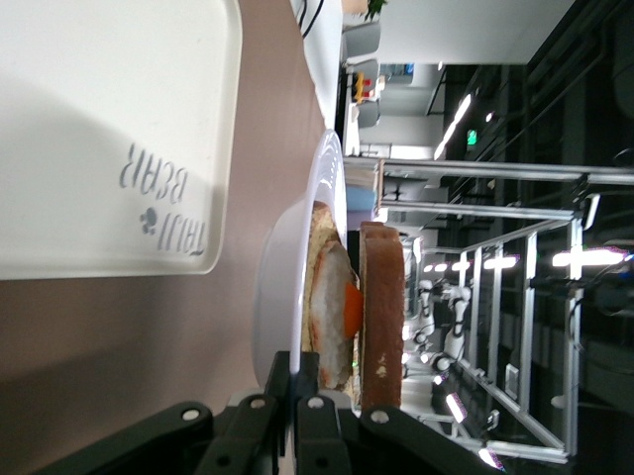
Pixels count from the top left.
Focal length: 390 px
Compute the depth difference, the point at <223, 276> minus the point at <104, 349>. (in millimetres) Number only. 185
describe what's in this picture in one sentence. a sideways view from a black gripper at a white plate with bread and a fried egg on it, next to a pale tray on a brownish table, with metal framing and robot arms in the background.
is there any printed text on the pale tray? yes, in grey letters
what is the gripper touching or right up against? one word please plate
From where the camera sits, does the point at <287, 186> lie nearer than the point at <66, 223>? nope
